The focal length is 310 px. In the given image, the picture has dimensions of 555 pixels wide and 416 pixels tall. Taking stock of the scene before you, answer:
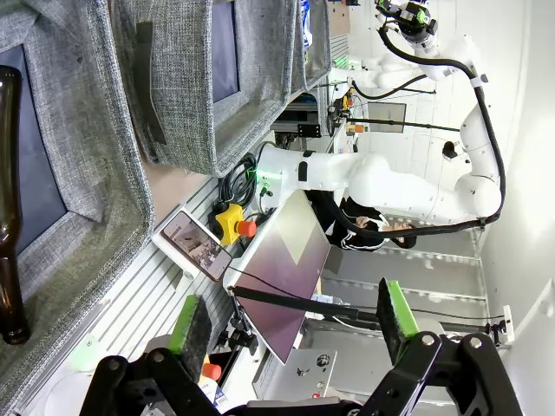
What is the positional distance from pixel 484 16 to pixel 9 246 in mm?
3568

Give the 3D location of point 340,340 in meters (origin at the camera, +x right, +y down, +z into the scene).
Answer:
(0.700, 1.411, 3.249)

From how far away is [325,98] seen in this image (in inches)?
74.90

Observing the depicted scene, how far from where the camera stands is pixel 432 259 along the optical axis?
361.1 centimetres

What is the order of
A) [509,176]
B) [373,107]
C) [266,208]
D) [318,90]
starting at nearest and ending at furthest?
[266,208] < [318,90] < [373,107] < [509,176]

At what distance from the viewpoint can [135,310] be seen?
20.54 inches

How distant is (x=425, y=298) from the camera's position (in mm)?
3191

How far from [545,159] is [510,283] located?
4.380 ft

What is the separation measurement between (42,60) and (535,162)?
11.091ft

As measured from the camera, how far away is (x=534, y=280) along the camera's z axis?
6.828 ft

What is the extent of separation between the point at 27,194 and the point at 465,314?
3729 millimetres

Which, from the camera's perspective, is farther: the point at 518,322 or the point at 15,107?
the point at 518,322

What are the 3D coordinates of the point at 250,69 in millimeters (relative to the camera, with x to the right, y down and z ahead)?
(-47, -246, 497)

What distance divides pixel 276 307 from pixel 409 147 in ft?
9.908

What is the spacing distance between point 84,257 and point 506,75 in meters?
3.630

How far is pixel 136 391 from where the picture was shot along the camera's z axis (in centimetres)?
8.4

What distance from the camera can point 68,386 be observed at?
345mm

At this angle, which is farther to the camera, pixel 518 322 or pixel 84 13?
pixel 518 322

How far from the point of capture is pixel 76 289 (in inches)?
8.31

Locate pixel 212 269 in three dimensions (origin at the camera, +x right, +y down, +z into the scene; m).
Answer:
(-0.130, 0.113, 0.608)

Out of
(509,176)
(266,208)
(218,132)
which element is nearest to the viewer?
(218,132)

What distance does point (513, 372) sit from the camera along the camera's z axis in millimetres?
2040

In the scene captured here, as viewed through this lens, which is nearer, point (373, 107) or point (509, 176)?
point (373, 107)
